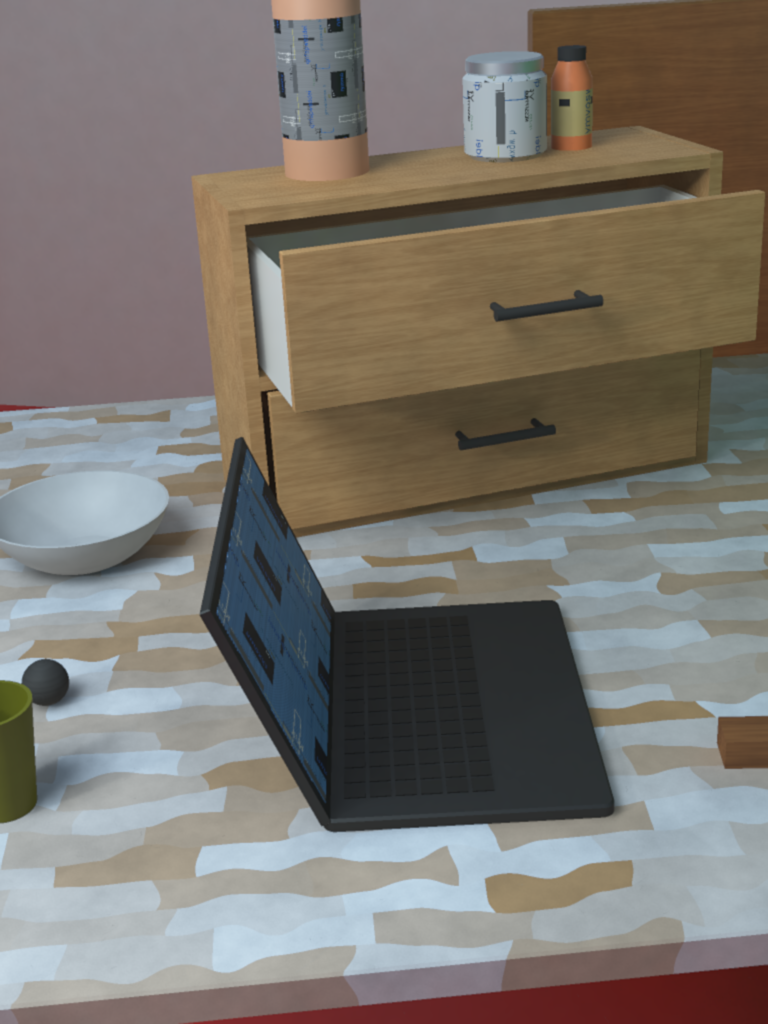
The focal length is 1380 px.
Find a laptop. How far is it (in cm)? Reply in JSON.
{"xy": [398, 688], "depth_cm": 115.2}
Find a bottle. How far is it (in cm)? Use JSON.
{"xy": [571, 100], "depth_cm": 145.8}
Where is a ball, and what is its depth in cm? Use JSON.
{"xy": [46, 681], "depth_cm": 115.7}
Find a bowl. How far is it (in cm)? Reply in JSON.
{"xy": [80, 520], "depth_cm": 148.9}
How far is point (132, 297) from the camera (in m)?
4.292
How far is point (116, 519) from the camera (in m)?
1.485
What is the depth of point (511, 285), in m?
1.286
